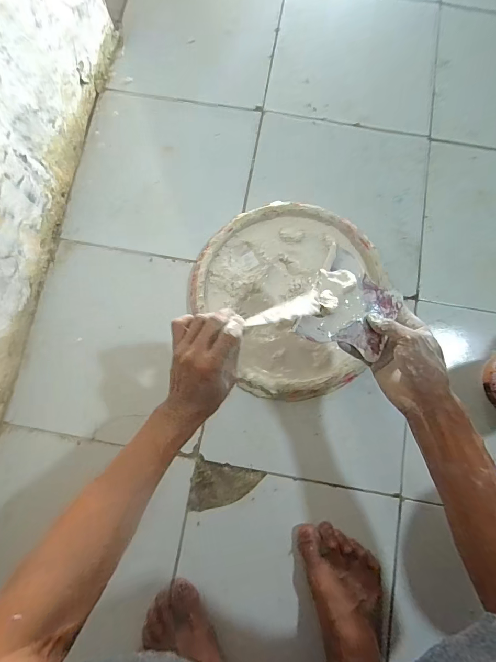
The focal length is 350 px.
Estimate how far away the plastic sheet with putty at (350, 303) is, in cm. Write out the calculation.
Edges: (351, 253), (306, 338)
Actual size: about 11.3 cm
Size in pixels = sqrt((351 - 306)^2 + (338 - 253)^2) = 96 px
Depth = focal length * actual size / size in pixels = 350 * 11.3 / 96 = 41.2 cm
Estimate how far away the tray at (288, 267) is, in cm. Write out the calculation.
Edges: (188, 287), (390, 287)
Actual size: about 32.0 cm
Size in pixels = 390 - 188 = 202 px
Depth = focal length * actual size / size in pixels = 350 * 32.0 / 202 = 55.4 cm
